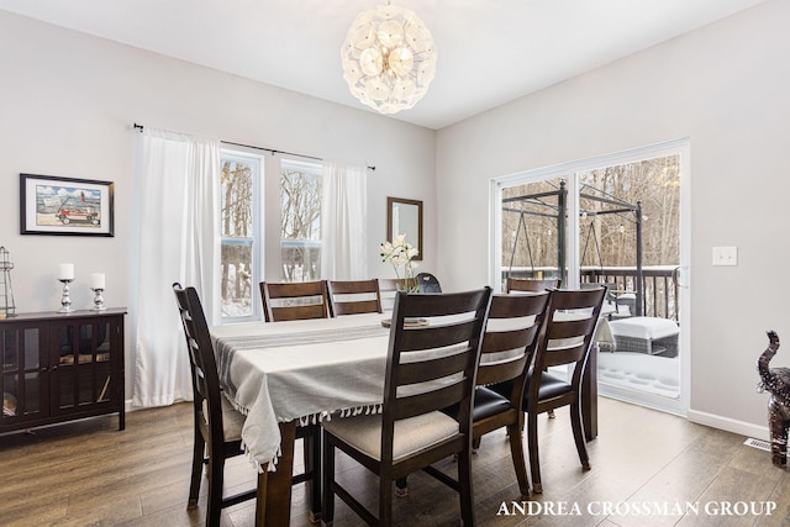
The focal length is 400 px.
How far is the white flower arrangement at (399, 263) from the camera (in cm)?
201.6
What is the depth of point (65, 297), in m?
2.688
